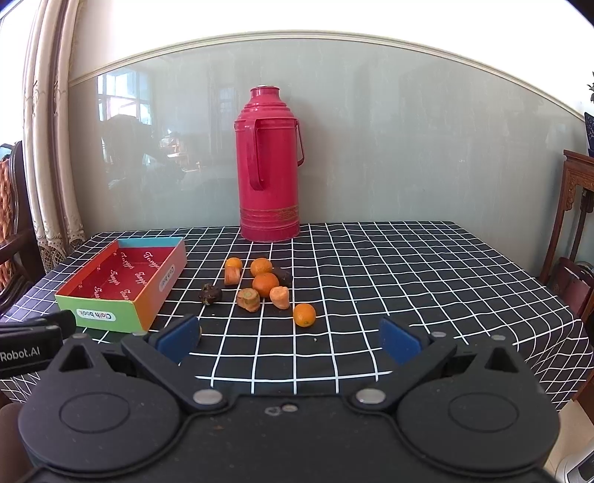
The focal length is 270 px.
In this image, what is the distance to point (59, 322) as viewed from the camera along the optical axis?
0.124m

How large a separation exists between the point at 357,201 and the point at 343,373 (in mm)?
559

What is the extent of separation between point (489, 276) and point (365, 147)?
458 mm

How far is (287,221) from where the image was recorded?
0.633m

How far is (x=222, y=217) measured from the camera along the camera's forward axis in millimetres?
759

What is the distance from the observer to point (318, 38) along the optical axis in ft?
1.881

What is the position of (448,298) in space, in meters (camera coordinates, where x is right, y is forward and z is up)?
(0.259, 0.395, -0.076)

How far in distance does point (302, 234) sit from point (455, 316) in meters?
0.413

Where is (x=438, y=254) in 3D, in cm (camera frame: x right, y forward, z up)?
(32.9, 55.0, -0.7)

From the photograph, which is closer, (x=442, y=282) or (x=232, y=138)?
(x=442, y=282)

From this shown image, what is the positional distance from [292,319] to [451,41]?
0.916 metres

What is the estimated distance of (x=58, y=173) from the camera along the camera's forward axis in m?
0.587

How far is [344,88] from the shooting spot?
0.630 meters

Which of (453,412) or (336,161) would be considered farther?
(336,161)

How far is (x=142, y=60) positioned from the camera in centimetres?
57.3

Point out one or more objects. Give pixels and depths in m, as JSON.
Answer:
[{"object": "tall red thermos", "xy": [269, 163], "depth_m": 0.564}, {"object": "shallow cardboard box", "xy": [97, 316], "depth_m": 0.317}]

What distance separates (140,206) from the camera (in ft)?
2.422

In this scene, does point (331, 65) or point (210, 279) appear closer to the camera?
point (210, 279)
